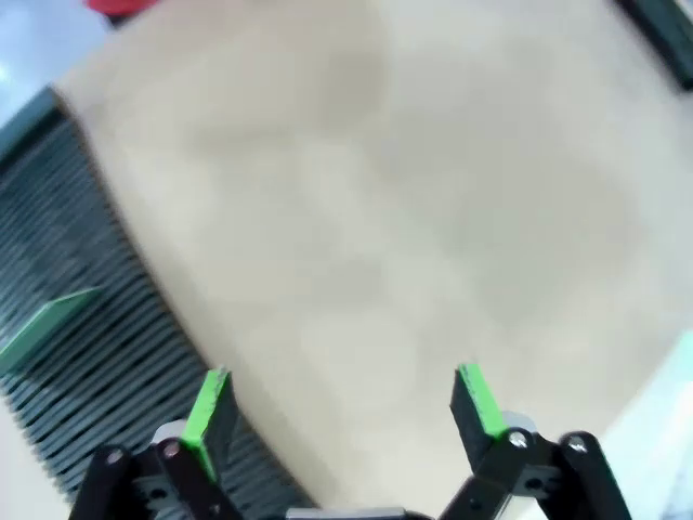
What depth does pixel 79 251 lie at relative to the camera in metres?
0.246

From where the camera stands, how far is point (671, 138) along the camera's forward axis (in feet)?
1.115

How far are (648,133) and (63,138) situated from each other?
1.938 feet

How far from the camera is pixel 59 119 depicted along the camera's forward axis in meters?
0.251

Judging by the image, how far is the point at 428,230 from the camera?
295mm

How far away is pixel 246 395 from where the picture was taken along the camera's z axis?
26.6 cm

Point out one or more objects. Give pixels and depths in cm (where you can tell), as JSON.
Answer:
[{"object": "black slatted rack", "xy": [109, 356], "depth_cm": 24.0}, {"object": "PCB", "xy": [50, 328]}]

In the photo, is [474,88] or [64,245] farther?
[474,88]

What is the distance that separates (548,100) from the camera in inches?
12.68

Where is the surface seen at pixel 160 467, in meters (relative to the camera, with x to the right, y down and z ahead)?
(-0.049, 0.053, 0.086)

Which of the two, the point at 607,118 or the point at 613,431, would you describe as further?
the point at 607,118

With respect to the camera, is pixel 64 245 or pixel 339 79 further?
pixel 339 79

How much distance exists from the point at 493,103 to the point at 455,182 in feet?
0.299

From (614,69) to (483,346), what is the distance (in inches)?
14.19

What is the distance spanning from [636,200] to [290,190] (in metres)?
0.341

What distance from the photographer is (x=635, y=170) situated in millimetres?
326

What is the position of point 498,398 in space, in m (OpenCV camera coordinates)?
(0.122, 0.105, 0.285)

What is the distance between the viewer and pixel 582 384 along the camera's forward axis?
0.966 feet
